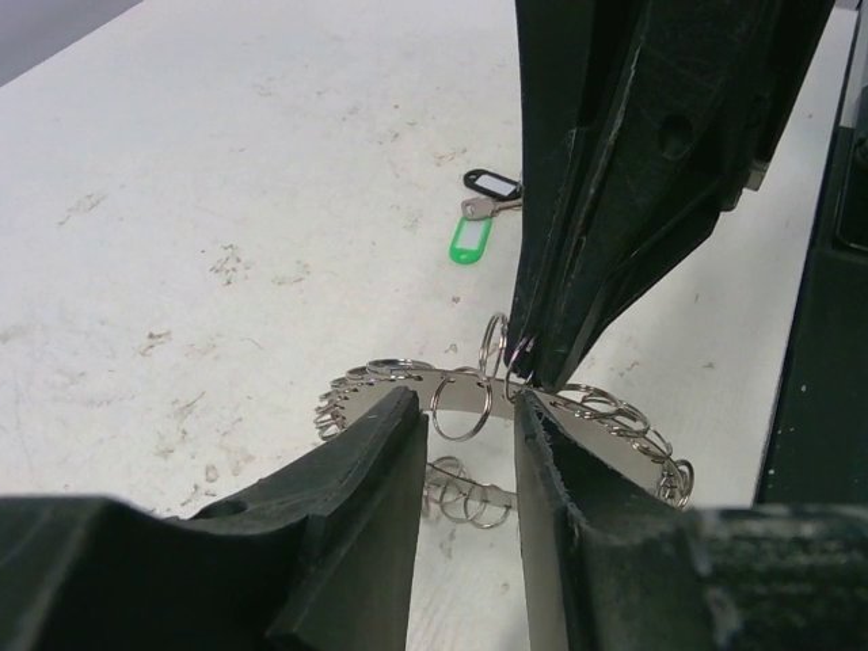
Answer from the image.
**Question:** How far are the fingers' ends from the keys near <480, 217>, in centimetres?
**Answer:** Roughly 28.1 centimetres

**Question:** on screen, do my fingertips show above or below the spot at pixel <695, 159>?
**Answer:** Below

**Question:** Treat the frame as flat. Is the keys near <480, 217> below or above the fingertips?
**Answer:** Above

